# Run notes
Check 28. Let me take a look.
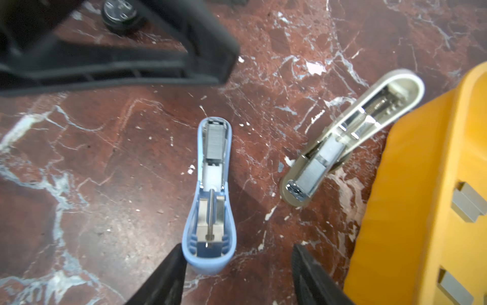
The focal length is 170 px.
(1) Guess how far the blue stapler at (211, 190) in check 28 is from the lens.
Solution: Roughly 12.2 centimetres.
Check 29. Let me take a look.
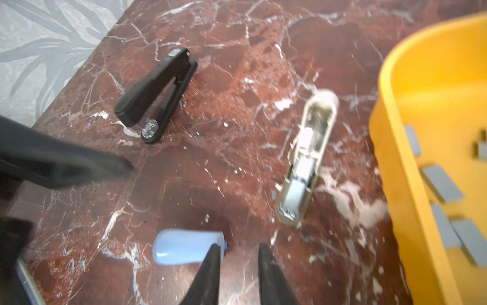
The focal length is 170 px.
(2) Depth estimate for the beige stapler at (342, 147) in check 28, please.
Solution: Roughly 13.6 centimetres from the viewpoint.
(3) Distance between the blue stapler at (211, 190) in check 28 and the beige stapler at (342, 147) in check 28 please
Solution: Roughly 10.7 centimetres in a straight line.
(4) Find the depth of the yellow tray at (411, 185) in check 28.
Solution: Somewhere near 11.4 centimetres.
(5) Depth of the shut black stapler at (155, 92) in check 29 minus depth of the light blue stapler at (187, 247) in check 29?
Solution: The shut black stapler at (155, 92) in check 29 is farther by 9.7 centimetres.
